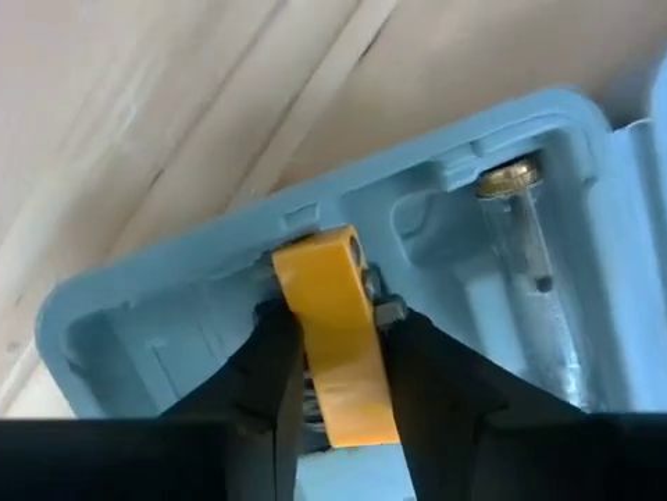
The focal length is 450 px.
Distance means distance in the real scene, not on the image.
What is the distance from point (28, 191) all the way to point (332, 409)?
0.087 m

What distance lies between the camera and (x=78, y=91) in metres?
0.100

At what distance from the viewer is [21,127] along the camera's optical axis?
0.100 metres

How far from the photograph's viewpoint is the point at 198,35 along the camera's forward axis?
3.98 inches

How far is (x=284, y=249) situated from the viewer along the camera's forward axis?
9.1 centimetres

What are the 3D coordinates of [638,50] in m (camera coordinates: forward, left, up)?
(0.117, -0.077, 0.050)

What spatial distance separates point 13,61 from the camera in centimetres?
9.7

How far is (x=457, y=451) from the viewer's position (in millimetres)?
66

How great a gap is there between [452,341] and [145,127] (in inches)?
3.24

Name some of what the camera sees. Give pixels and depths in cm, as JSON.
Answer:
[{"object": "yellow tool handle", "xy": [328, 313], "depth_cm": 9.3}, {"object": "brass cap", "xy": [510, 178], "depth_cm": 10.0}]

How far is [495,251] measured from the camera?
112 mm

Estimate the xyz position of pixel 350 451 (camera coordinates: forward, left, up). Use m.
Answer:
(0.110, -0.004, -0.049)

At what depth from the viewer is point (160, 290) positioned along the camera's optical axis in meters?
0.100

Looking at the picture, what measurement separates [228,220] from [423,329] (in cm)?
4.4

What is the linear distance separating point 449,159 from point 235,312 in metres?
0.058
